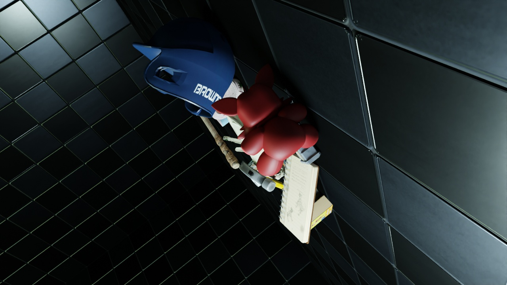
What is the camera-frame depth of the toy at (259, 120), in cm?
76.7
